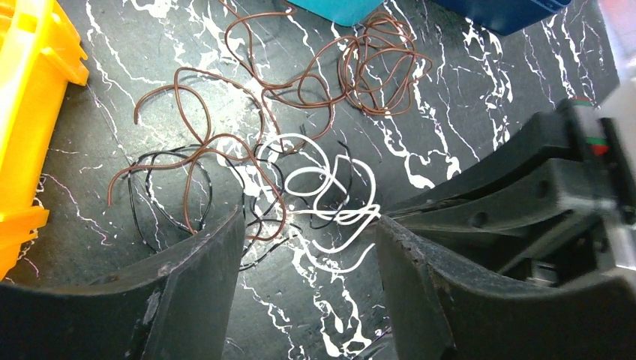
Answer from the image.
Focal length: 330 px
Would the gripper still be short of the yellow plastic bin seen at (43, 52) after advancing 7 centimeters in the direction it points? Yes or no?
No.
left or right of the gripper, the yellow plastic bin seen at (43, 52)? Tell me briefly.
It's left for the yellow plastic bin seen at (43, 52).
